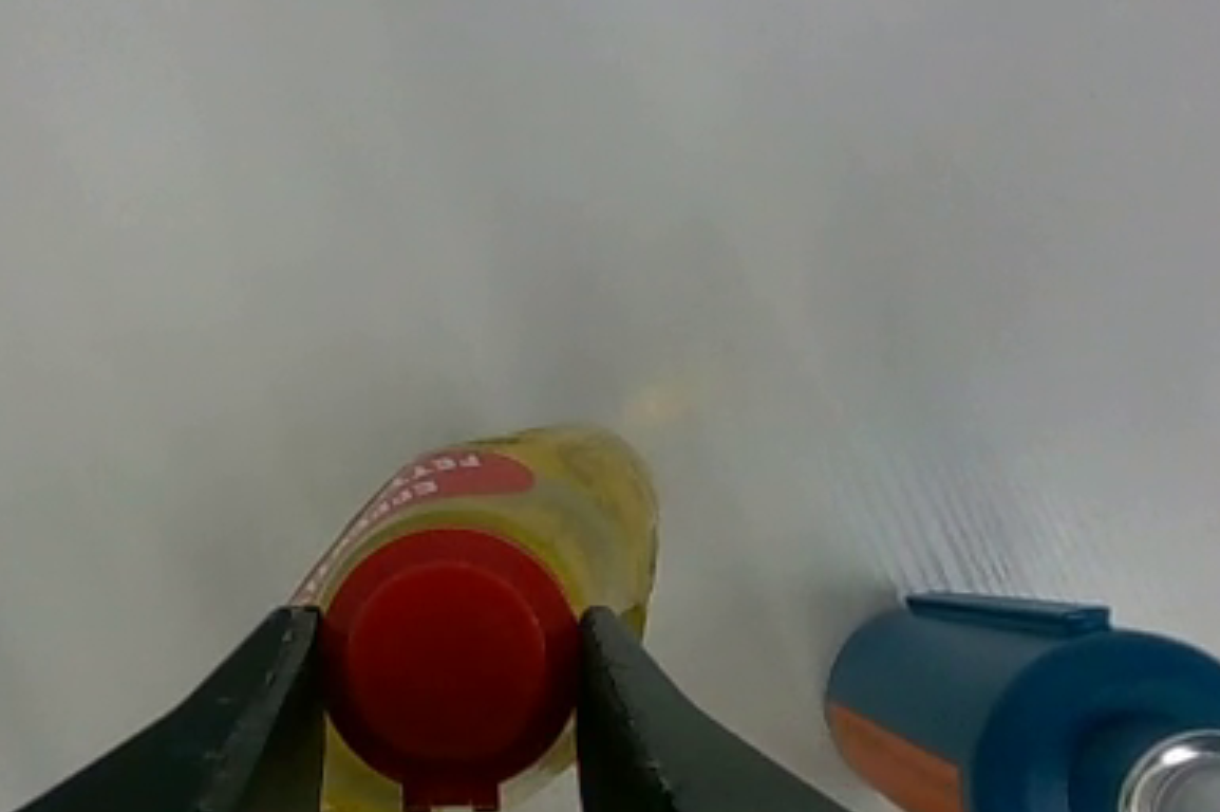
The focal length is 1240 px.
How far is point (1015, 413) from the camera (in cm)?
35.4
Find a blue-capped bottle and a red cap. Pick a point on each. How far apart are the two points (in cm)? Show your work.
Blue-capped bottle: pixel (1075, 750), depth ≈ 21.2 cm
Red cap: pixel (451, 623), depth ≈ 12.9 cm
Gap across the image ≈ 11.3 cm
Depth gap = 21.2 - 12.9 = 8.3 cm
Straight-line distance = √(gap across the image² + depth gap²) = √(11.3² + 8.3²) = 14.0 cm
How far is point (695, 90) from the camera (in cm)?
36.8
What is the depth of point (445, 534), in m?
0.135
